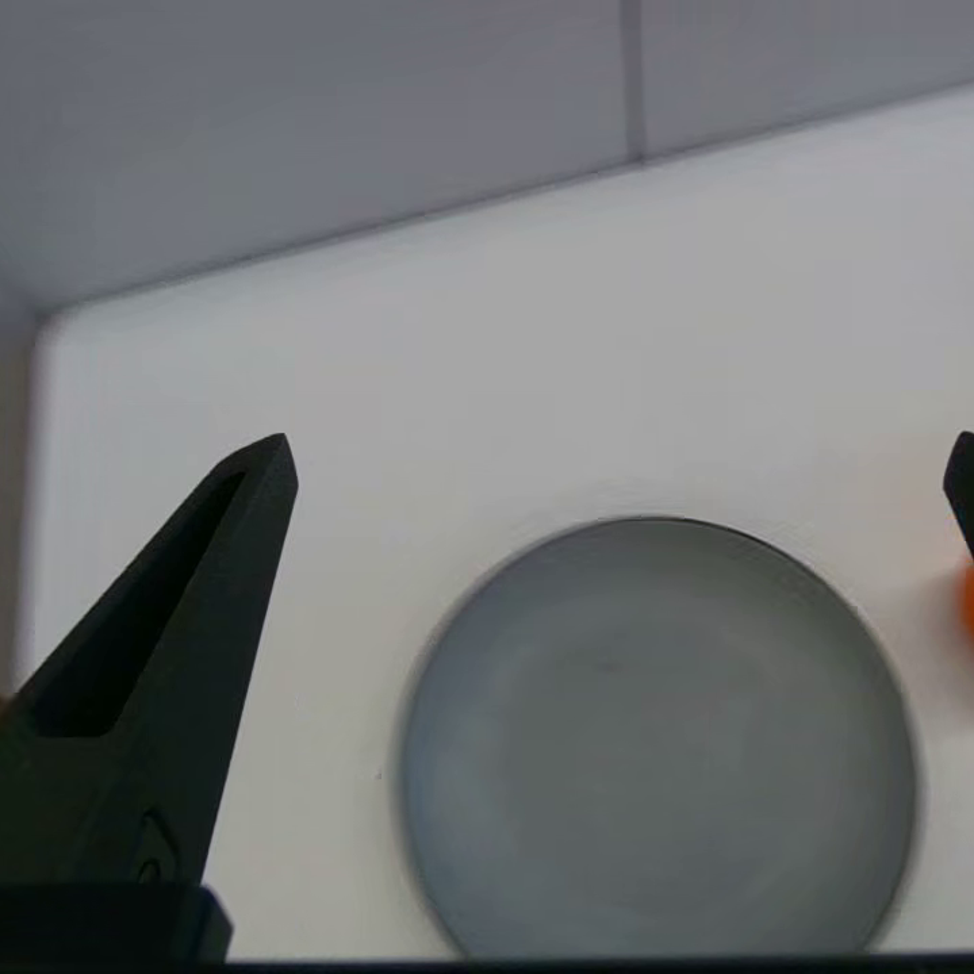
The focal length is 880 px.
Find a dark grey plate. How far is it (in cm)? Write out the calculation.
Location: (659, 769)
Edges: (404, 740), (909, 734)
Size in the image = √((909 - 404)² + (740 - 734)²) = 505 px
True size ≈ 22.1 cm
Distance from the camera = focal length · true size / size in the image = 880 · 22.1 / 505 = 38.5 cm
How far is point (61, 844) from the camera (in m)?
0.063
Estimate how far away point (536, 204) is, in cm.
56.2
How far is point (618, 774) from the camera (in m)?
0.392
